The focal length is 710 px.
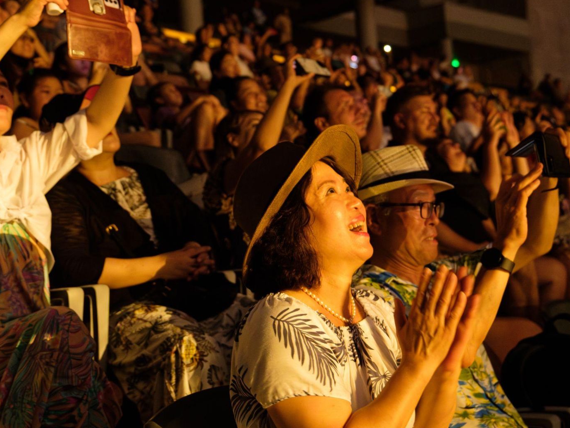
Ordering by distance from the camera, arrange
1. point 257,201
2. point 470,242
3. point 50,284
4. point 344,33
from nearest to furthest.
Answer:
1. point 257,201
2. point 50,284
3. point 470,242
4. point 344,33

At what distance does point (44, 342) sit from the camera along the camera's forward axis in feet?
5.63

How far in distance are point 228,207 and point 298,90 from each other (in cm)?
135

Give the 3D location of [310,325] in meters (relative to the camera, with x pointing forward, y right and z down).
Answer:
(1.25, 0.05, 0.20)

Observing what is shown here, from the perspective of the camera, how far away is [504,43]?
17764 millimetres

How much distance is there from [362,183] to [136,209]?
0.86 meters

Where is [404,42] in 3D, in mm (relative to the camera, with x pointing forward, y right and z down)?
(17547, 2988, -4275)

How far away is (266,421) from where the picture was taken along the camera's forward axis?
1.20m

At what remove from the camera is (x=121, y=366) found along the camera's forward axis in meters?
2.06

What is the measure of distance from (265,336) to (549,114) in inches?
317

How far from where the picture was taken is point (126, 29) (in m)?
1.96

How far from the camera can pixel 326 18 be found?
16582 millimetres

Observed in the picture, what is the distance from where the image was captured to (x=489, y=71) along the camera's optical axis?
1919cm

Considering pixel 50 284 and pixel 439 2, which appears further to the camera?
pixel 439 2

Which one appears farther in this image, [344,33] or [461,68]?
[344,33]

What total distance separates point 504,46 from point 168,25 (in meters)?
9.37

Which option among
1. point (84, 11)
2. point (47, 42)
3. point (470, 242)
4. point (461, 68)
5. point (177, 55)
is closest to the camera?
point (84, 11)

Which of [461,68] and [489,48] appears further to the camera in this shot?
[489,48]

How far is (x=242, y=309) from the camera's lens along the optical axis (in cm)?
220

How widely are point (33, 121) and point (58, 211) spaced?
1195mm

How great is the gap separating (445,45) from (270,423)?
16.7m

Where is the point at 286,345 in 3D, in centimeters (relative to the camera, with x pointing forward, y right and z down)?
(118, 0, 22)

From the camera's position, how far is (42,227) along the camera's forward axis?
2045mm
